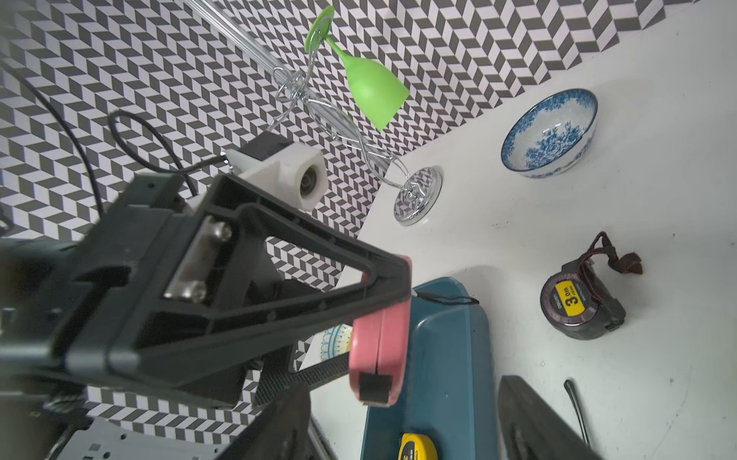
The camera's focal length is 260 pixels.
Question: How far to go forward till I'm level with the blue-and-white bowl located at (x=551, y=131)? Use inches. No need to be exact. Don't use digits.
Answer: Thirteen inches.

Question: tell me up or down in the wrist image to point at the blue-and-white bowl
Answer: Up.

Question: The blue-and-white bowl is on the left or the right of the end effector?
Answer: Right.

